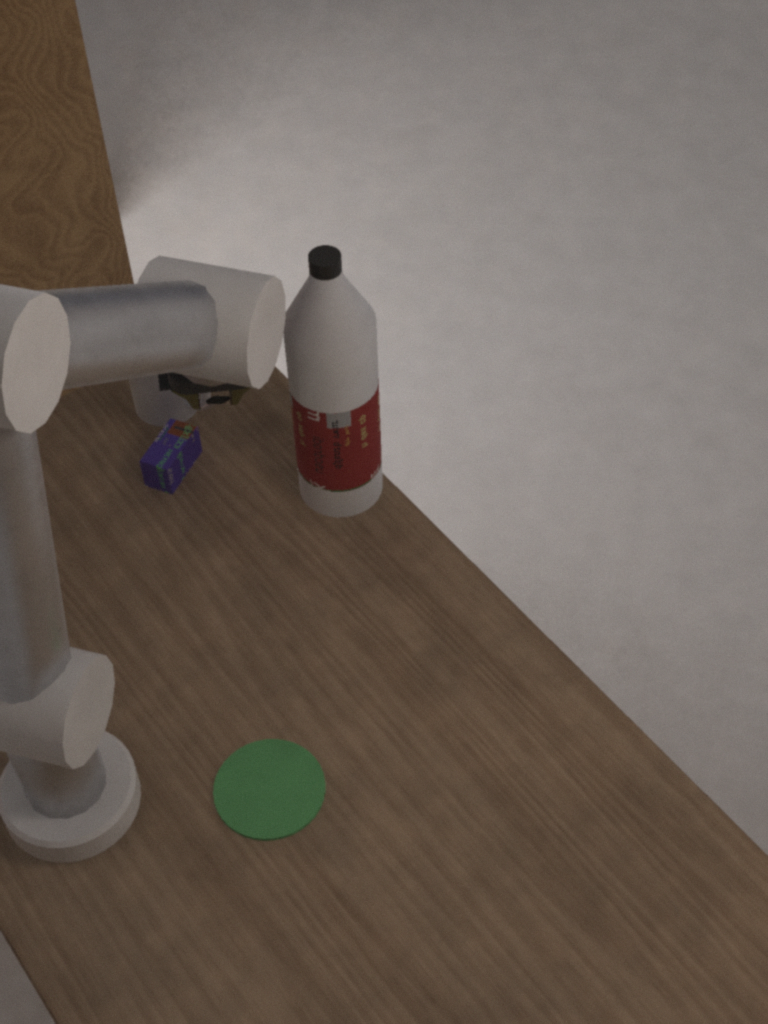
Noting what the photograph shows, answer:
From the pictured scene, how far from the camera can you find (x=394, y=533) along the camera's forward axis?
57.22 inches

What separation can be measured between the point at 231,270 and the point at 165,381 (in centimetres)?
20.1

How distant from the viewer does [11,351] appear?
876mm

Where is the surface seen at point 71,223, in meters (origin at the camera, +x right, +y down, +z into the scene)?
(-0.400, -0.369, 1.808)

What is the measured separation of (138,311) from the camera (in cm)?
102.4

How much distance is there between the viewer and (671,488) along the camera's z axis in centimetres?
232.0

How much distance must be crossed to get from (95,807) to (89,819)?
0.039ft

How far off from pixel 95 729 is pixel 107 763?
0.12 m

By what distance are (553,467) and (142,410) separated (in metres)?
0.97

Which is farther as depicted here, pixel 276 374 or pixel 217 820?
pixel 276 374

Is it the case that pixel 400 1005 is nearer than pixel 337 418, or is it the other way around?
pixel 400 1005

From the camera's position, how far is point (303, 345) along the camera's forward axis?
1295 mm

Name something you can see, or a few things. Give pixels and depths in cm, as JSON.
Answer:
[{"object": "bottle", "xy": [334, 390], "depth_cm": 132.7}, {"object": "coaster", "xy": [269, 789], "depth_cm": 126.2}]

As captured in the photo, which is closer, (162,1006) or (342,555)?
(162,1006)

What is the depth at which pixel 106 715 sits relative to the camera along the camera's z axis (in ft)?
3.80

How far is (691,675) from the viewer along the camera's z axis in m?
2.08

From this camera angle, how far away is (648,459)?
2.36 meters

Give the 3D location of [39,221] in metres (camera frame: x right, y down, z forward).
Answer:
(-0.433, -0.365, 1.776)
